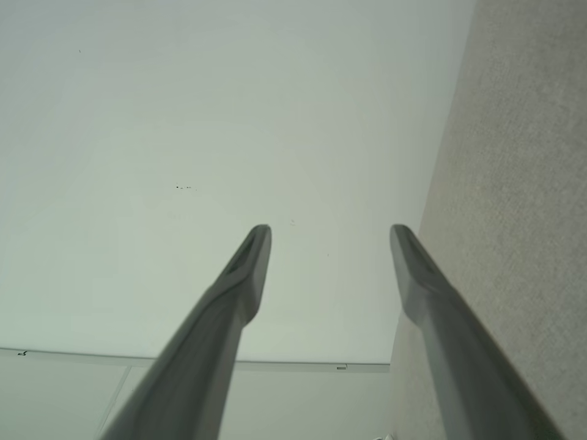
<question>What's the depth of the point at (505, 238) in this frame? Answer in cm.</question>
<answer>21.5</answer>
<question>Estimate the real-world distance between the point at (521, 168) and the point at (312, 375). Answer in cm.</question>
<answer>108.7</answer>
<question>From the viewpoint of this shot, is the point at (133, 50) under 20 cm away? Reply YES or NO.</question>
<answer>NO</answer>
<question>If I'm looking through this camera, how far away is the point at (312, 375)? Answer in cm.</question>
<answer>109.2</answer>
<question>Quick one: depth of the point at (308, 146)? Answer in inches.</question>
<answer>24.5</answer>
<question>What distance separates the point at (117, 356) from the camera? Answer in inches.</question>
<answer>46.1</answer>
